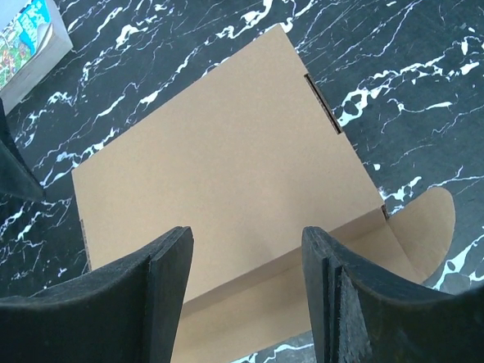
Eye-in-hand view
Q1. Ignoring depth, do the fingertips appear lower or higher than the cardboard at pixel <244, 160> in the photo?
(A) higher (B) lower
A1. B

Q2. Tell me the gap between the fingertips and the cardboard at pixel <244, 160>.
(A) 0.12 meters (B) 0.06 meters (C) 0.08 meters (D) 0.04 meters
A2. A

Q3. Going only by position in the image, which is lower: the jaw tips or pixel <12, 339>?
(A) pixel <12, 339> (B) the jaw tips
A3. A

